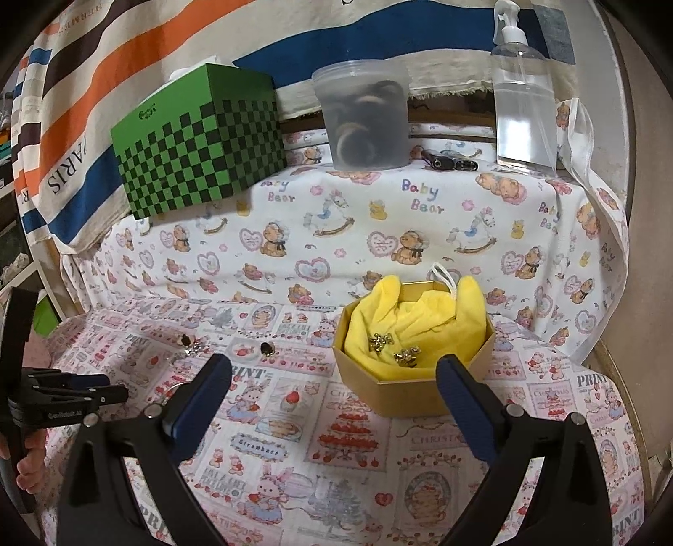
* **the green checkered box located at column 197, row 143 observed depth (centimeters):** 18.3
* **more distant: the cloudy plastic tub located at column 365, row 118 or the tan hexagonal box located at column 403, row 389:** cloudy plastic tub
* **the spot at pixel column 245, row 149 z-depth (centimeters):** 21.6
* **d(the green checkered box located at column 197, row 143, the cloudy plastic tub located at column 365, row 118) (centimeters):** 15.1
